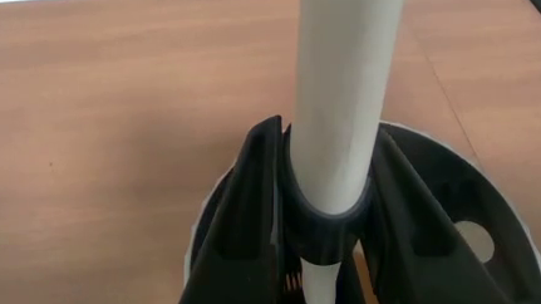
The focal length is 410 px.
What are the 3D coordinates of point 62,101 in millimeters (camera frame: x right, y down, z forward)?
(-236, -58, 468)

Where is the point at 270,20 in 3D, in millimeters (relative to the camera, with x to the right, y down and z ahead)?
(1, -179, 554)

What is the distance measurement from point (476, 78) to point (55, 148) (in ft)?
1.644

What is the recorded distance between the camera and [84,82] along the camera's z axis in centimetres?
48.6

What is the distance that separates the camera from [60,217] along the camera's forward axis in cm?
38.5

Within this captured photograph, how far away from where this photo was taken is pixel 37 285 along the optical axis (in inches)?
13.76

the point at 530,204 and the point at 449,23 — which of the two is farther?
the point at 449,23

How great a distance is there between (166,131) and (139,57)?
12.7 cm

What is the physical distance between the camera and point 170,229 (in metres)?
0.380

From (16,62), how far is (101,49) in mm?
99

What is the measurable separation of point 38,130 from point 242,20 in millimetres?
285

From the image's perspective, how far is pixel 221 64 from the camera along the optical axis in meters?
0.504

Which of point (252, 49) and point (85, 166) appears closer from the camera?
point (85, 166)

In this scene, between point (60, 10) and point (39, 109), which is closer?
point (39, 109)

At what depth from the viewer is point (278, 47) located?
0.525 m

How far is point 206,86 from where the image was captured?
19.09 inches

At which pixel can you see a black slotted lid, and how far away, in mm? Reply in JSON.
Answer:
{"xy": [505, 236], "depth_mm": 170}

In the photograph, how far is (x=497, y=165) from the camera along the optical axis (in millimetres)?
426

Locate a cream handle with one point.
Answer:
[347,73]
